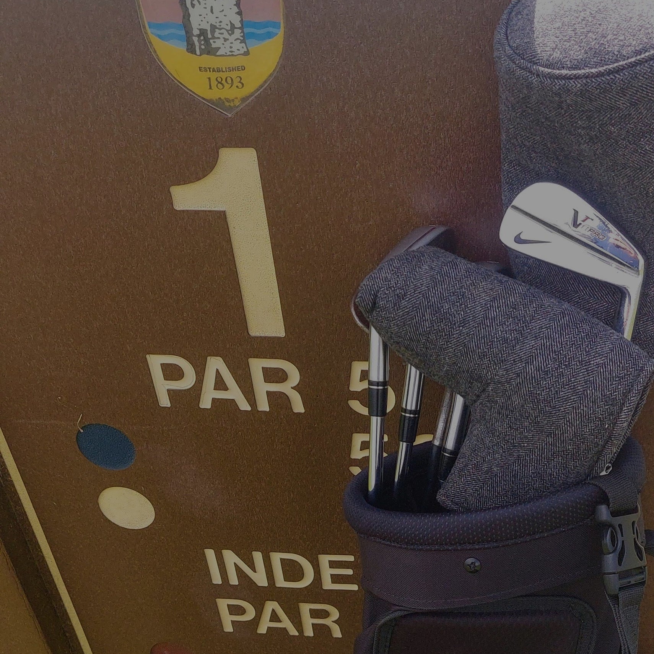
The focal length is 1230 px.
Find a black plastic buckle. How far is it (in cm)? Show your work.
Position in the image: (622, 550)
Endpoints: (607, 506), (625, 587)
Apparent span = √((625 − 607)² + (587 − 506)²) = 83 px
Actual span ≈ 5.7 cm
Depth = focal length × actual span ÷ apparent span = 1230 × 5.7 ÷ 83 = 84.5 cm
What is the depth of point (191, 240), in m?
1.038
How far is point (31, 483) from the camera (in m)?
1.212
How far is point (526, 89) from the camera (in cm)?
85.2
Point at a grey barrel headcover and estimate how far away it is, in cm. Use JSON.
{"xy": [619, 142], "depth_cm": 84.6}
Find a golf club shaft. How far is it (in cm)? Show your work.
Position in the image: (377, 412)
Endpoints: (374, 505), (378, 332)
Apparent span = √((378 − 374)² + (505 − 332)²) = 173 px
Actual span ≈ 13.4 cm
Depth = focal length × actual span ÷ apparent span = 1230 × 13.4 ÷ 173 = 95.3 cm
